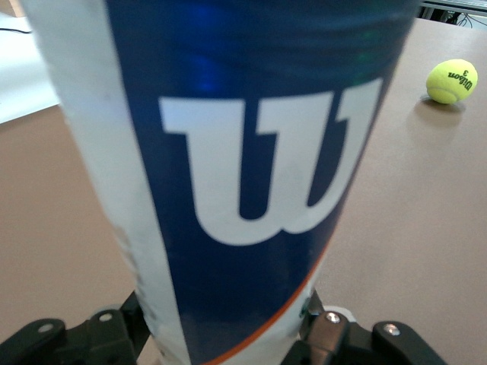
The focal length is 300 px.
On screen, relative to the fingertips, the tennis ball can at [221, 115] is higher.
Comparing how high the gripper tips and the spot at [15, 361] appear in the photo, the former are higher.
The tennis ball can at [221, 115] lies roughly 13 cm from the fingertips.
